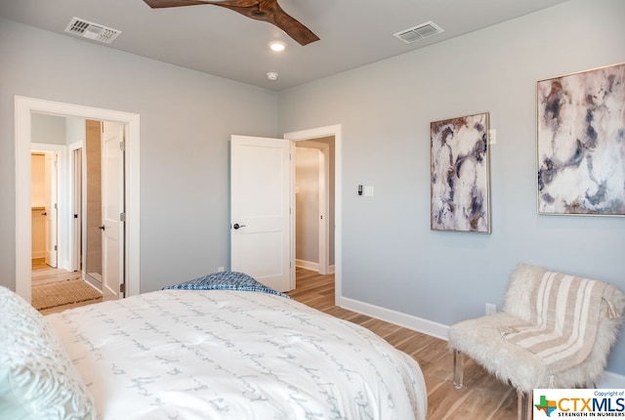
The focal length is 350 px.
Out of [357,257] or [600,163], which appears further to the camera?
[357,257]

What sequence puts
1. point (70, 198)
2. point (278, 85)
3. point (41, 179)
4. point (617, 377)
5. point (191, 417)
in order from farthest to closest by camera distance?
point (41, 179), point (70, 198), point (278, 85), point (617, 377), point (191, 417)

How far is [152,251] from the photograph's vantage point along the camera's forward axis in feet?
11.9

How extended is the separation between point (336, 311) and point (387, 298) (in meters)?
0.62

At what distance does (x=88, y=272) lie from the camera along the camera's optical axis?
5156 millimetres

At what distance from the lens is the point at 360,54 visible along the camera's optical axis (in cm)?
346

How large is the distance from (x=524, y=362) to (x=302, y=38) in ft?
7.85

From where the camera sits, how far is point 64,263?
19.7 feet

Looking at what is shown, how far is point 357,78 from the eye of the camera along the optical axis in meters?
3.83

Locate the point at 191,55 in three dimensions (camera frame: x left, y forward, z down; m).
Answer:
(1.19, 3.48, -1.53)

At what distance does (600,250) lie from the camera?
2.38 metres

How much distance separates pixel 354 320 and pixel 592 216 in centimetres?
221

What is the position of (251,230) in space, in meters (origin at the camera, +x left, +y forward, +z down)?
(0.74, 4.30, 0.24)

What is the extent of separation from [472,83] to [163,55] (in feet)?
9.53

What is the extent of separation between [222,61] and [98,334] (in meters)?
2.99

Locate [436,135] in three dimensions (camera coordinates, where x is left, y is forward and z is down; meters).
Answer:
(-1.11, 3.16, -0.67)

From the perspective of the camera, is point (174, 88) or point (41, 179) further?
point (41, 179)

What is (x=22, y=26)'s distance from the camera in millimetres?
2873

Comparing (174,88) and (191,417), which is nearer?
(191,417)

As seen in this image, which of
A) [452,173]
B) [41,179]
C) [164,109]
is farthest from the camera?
[41,179]

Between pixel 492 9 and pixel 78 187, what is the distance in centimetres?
608

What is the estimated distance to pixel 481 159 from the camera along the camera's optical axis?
286cm

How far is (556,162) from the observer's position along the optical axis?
2.51 meters
